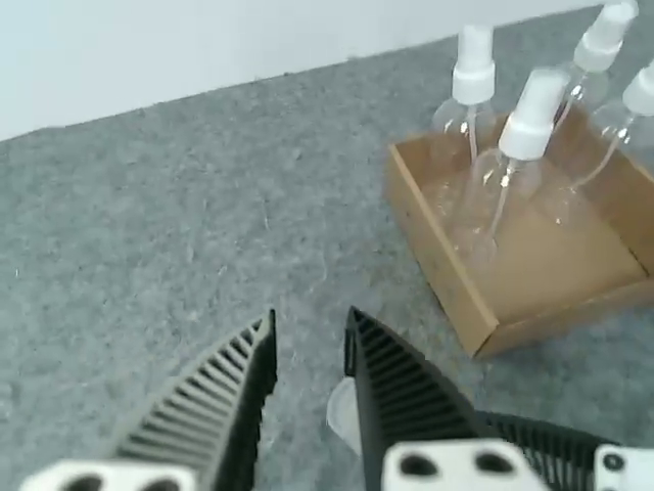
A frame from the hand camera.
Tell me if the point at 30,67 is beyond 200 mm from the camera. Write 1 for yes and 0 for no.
1
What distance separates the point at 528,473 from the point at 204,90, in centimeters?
Estimated: 40.8 cm.
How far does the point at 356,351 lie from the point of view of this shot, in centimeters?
It's roughly 11.4 cm from the lens.
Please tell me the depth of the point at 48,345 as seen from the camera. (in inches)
About 11.2 in.
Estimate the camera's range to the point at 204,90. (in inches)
Somewhere near 16.2 in.
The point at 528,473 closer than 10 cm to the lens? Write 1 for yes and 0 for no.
1
